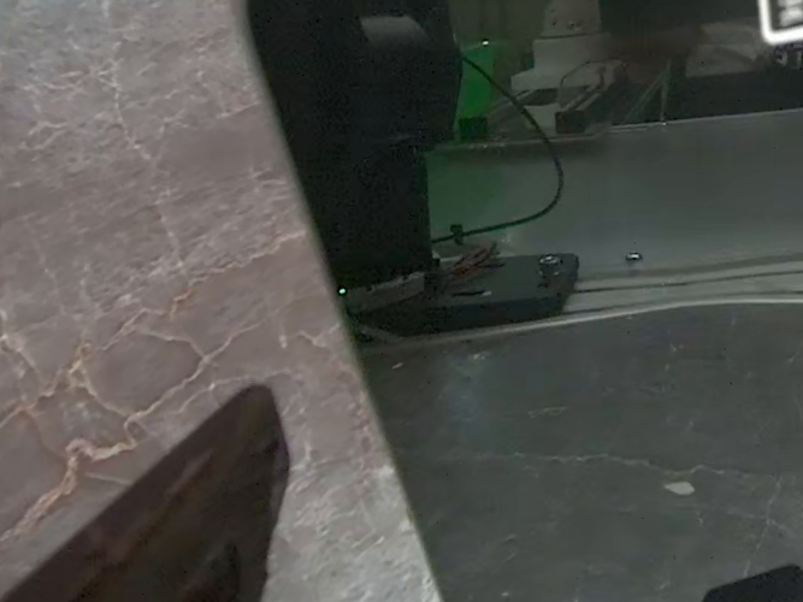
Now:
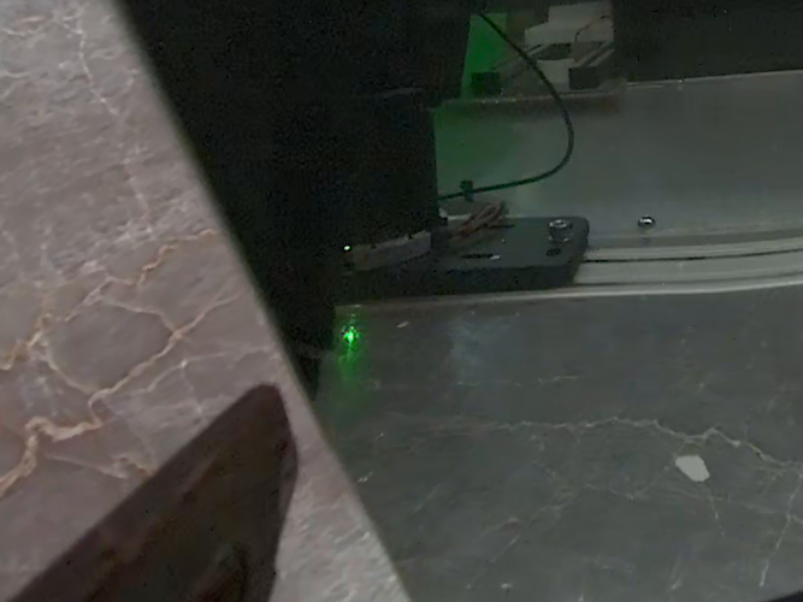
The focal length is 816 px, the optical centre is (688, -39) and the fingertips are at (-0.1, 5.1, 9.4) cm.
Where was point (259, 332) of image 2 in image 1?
[281, 357]
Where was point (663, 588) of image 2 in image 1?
[653, 586]
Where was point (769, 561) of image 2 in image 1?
[751, 560]
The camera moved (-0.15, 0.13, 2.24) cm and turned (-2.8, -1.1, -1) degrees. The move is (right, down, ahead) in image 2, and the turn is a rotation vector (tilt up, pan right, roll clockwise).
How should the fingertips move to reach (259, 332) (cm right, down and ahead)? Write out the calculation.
Same point in image 1: (281, 357)
Lens distortion: small
Without the rotation = (281, 357) rotated by (2.8, 1.1, 1) degrees = (303, 299)
Parallax in x = 303 - 259 = 44 px
Pixels from centre = 303 - 688 = -385 px
Depth = (focal length * move right - pixels from centre * move ahead) / parallax = (816 * (-0.15) - (-385) * 2.24) / 44 = (-122.4 - (-862.4)) / 44 = 740 / 44 = 16.8 cm
Right of the camera ≈ -8.9 cm
Down from the camera ≈ 7.2 cm
From the fingertips = (right, down, depth) - fingertips = (-8.9, 7.2, 16.8) - (-0.1, 5.1, 9.4) = (-8.8, 2.1, 7.4) cm
Between the fingers? no
